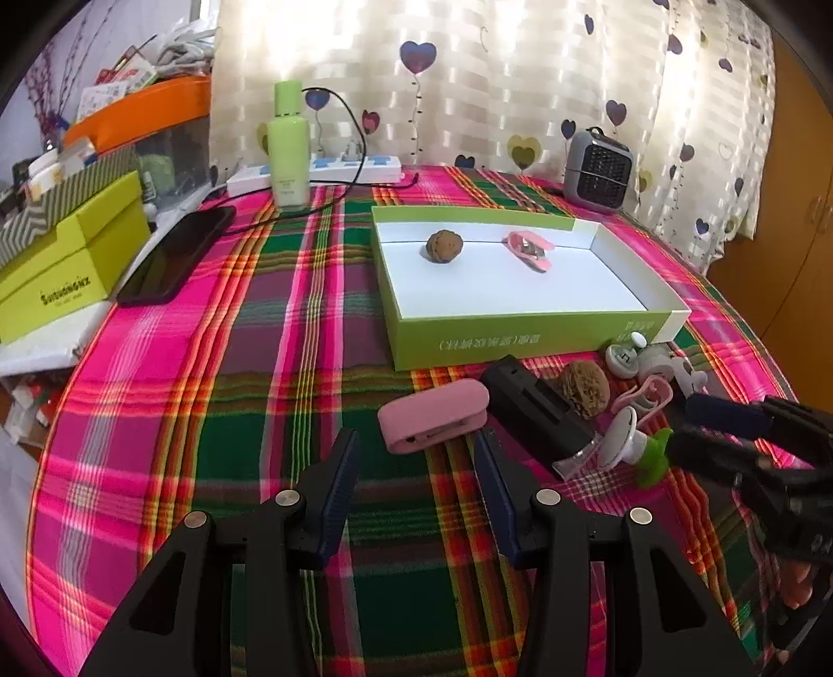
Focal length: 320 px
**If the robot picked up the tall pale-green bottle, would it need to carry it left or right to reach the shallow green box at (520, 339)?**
right

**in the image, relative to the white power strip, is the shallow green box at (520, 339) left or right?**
right

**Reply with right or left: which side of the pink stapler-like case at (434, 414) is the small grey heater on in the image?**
right

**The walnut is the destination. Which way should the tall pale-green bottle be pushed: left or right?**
right

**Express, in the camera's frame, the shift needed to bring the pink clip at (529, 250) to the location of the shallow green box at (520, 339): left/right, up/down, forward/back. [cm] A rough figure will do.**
left: 4 centimeters / down: 8 centimeters / back: 9 centimeters

